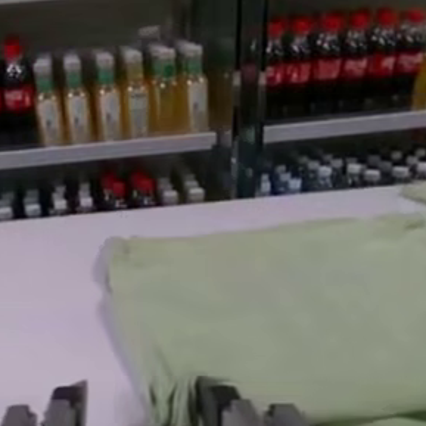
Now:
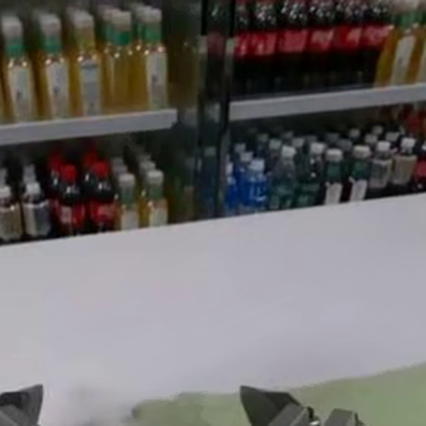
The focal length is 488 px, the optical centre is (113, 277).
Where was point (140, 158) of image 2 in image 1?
[185, 177]
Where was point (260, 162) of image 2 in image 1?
[297, 182]
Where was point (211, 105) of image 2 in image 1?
[247, 128]
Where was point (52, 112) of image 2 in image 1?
[104, 135]
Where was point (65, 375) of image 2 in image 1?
[69, 288]
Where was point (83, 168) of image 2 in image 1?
[131, 185]
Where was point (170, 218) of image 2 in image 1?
hidden
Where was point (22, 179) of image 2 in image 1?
[78, 194]
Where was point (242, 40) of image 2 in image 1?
[277, 70]
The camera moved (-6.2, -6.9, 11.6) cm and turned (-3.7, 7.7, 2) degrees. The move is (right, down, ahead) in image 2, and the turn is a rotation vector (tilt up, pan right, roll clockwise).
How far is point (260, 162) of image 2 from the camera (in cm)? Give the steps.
Match in image 1: (297, 182)
Lens distortion: small
With the camera's turn undone = (297, 182) rotated by (3.7, -7.7, -2) degrees = (224, 148)
Shift in x = 224 − 260 = -36 px
Pixels from centre = 224 − 113 = 111 px
Depth = (focal length × move right − pixels from centre × move ahead) / shift = (488 × (-6.2) − 111 × 11.6) / (-36) = (-3025.6 − 1287.6) / (-36) = -4313.2 / (-36) = 119.8 cm
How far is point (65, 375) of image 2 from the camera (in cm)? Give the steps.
Match in image 1: (69, 288)
Lens distortion: small
With the camera's turn undone = (69, 288) rotated by (3.7, -7.7, -2) degrees = (1, 259)
Shift in y = 259 − 375 = -116 px
Pixels from centre = 259 − 277 = -18 px
Depth = (focal length × move down − pixels from centre × move ahead) / shift = (488 × (-6.9) − (-18) × 11.6) / (-116) = (-3367.2 − (-208.8)) / (-116) = -3158.4 / (-116) = 27.2 cm
